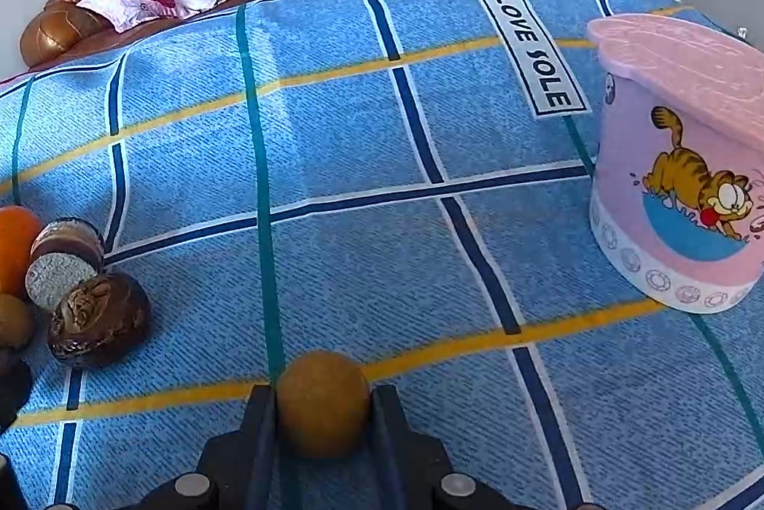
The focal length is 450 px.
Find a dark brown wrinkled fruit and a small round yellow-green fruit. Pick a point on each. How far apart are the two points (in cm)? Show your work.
Dark brown wrinkled fruit: at (101, 319), depth ≈ 14.2 cm
Small round yellow-green fruit: at (324, 391), depth ≈ 11.0 cm
Difference across the image ≈ 7.8 cm
Depth difference = 14.2 - 11.0 = 3.2 cm
Total distance = sqrt(difference across the image^2 + depth difference^2) = sqrt(7.8^2 + 3.2^2) = 8.4 cm
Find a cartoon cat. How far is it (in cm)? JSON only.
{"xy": [680, 174], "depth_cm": 9.8}
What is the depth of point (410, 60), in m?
0.21
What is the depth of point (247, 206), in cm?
19.7
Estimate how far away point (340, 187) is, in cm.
19.5
